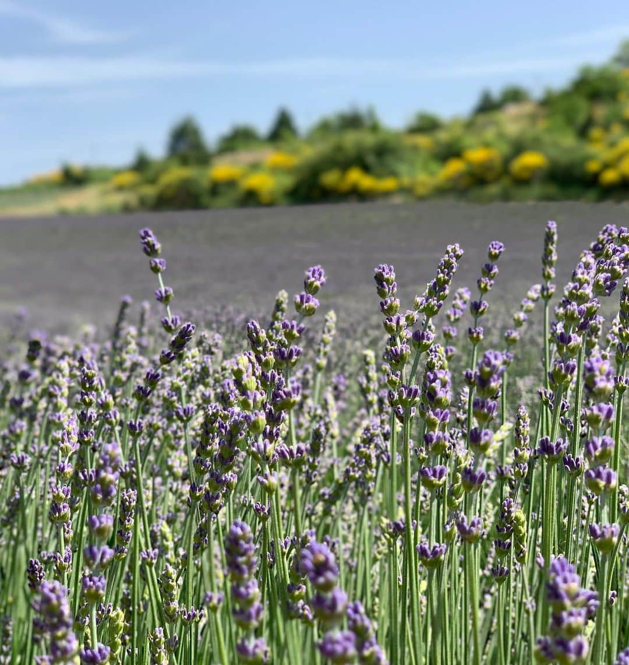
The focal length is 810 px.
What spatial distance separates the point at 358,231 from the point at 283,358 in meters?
3.20

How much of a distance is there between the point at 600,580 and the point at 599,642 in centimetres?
8

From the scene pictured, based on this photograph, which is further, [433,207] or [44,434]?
[433,207]

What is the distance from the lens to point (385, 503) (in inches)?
97.8

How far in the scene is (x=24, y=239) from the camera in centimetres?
879

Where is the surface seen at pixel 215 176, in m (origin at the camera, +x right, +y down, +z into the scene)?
(-2.32, -3.65, 18.84)

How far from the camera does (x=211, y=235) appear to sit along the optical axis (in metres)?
6.00

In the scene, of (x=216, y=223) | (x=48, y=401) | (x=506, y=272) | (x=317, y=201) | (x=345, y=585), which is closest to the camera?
(x=345, y=585)

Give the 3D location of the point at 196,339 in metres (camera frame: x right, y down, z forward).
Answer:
(-0.40, 0.02, 2.75)

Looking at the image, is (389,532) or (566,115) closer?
(389,532)

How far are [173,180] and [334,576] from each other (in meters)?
19.4

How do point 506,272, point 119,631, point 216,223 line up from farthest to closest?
point 216,223 > point 506,272 > point 119,631

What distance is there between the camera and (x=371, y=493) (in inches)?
83.9

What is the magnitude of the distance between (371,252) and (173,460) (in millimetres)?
1854

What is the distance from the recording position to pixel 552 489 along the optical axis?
1416mm

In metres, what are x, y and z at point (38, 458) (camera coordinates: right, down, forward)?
(-0.81, 0.37, 2.37)

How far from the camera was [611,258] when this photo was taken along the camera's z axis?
5.57 ft

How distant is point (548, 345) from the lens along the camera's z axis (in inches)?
80.4

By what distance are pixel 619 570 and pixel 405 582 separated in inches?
23.9

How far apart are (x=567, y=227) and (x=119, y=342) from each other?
6.14 ft

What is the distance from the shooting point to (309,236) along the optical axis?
15.6 ft

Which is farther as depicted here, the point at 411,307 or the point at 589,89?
the point at 589,89

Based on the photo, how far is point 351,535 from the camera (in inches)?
99.7
